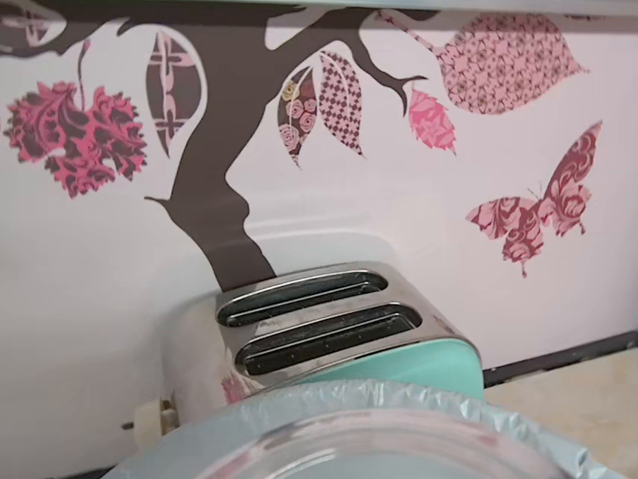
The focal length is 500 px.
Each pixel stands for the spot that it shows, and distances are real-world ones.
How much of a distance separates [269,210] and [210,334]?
0.122 meters

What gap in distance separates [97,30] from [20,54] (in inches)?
1.92

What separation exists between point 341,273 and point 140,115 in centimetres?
20.7

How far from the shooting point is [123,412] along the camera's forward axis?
50.8cm

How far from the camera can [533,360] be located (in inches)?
27.30

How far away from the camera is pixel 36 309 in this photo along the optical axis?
434mm

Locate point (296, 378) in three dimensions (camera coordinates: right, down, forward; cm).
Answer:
(-1.4, 9.2, 34.7)

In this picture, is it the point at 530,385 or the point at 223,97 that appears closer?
the point at 223,97

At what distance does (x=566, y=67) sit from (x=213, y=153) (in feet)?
1.140

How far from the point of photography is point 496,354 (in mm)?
673

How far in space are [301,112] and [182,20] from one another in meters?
0.108

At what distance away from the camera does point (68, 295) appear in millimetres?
438

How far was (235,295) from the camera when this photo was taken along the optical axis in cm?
44.5

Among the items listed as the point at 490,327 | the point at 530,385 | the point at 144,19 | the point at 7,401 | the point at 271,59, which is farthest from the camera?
the point at 490,327

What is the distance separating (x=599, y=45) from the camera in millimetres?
481

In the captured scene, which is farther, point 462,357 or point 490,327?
point 490,327

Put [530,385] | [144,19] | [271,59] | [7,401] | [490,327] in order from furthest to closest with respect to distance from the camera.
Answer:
1. [490,327]
2. [530,385]
3. [7,401]
4. [271,59]
5. [144,19]

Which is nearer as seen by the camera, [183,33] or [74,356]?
[183,33]

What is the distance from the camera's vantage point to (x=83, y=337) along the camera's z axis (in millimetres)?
460

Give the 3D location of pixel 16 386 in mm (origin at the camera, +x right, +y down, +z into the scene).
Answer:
(-261, 123, 458)

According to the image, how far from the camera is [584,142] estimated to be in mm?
539

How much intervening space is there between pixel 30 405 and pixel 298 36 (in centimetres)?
38.4

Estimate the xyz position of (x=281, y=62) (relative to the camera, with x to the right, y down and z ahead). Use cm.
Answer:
(-2.5, -12.6, 40.6)
